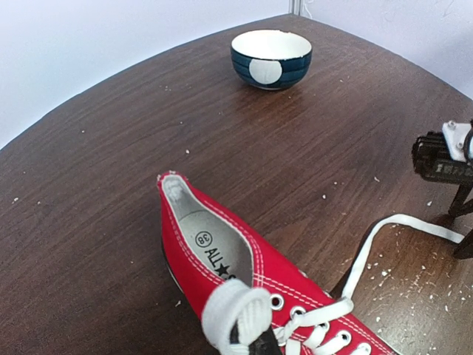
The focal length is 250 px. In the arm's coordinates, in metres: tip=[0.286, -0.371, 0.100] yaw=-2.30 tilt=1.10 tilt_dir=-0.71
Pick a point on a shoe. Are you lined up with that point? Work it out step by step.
Shoe: pixel (247, 293)
Spot straight below the gripper: (245, 314)
Error right in the image ≈ 0.001 m
Error up in the image ≈ 0.005 m
Image right, in the arm's axes = (cos(yaw), sin(yaw)) = (cos(-2.30), sin(-2.30)) = (-0.666, -0.746)
Image up, in the arm's axes = (-sin(yaw), cos(yaw)) = (0.746, -0.666)
Move = error right * image right + error up * image up = 0.001 * (-0.666, -0.746) + 0.005 * (0.746, -0.666) = (0.003, -0.004) m
New position = tip + move = (0.286, -0.371) + (0.003, -0.004) = (0.289, -0.375) m
Length of the move = sqrt(0.003^2 + (-0.004)^2) = 0.005 m
Lined up (within 0.02 m)? 0.005 < 0.02, so yes
